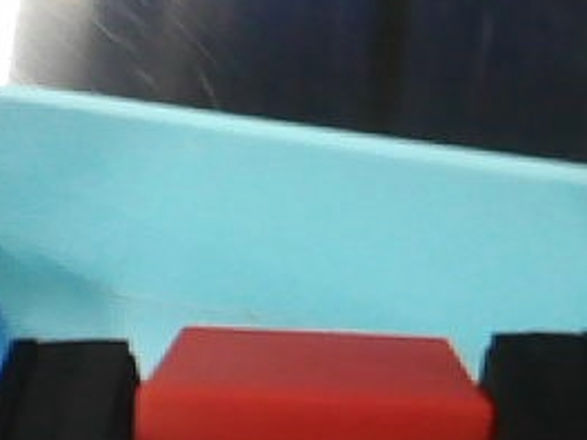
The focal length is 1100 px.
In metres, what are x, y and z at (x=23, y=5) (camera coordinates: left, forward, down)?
(0.102, 0.409, -0.081)

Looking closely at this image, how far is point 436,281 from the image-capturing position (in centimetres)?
30.5

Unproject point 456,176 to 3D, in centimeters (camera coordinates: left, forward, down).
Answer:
(-3.9, 25.8, -1.0)

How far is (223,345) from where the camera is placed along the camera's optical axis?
123mm

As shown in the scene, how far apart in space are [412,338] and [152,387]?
0.038 meters

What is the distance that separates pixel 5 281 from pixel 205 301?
64mm

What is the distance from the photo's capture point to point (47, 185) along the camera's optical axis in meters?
0.302

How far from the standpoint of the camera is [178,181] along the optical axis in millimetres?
285

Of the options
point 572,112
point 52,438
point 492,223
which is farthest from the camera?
point 572,112

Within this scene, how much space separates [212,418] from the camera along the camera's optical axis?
4.10 inches

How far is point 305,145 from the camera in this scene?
260mm

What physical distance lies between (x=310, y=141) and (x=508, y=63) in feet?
0.533

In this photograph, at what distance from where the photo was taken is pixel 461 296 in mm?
310

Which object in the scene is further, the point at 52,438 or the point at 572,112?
the point at 572,112

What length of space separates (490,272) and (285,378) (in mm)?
195

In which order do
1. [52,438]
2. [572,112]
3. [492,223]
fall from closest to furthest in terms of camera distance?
[52,438] < [492,223] < [572,112]

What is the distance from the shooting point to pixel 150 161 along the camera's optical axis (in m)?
0.280

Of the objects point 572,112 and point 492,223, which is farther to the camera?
point 572,112

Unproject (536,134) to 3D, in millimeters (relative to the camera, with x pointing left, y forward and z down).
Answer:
(-85, 383, -30)

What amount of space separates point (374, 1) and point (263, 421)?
0.326 m

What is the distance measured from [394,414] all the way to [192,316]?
0.248 m

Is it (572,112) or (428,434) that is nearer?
(428,434)

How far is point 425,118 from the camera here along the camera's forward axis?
1.272 ft
